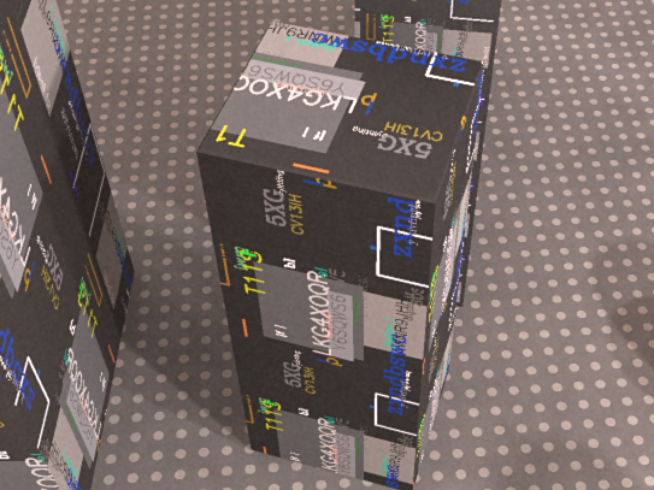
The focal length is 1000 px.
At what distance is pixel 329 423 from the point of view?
442 mm

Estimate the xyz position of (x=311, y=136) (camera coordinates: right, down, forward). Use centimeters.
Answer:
(-0.5, -3.6, 33.6)

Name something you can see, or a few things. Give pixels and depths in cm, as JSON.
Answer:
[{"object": "box", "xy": [342, 243], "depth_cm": 34.5}]

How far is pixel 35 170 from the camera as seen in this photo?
0.399m

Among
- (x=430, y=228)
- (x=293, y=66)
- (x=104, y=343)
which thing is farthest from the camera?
(x=104, y=343)

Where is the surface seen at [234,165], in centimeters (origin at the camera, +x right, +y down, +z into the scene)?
(-3.1, -2.6, 33.3)

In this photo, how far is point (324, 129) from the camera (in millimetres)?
338

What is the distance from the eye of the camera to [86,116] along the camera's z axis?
0.469 metres

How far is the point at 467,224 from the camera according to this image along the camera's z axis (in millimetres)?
488

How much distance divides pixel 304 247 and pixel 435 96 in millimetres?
69

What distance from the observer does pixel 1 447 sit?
401mm

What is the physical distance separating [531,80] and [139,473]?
0.362 meters

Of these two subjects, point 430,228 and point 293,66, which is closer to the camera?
point 430,228

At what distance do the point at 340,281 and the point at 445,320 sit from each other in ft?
0.288

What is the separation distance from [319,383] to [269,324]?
0.040 m

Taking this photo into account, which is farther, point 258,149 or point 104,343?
point 104,343

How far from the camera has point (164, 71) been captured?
2.212 ft

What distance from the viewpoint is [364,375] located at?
1.322 ft
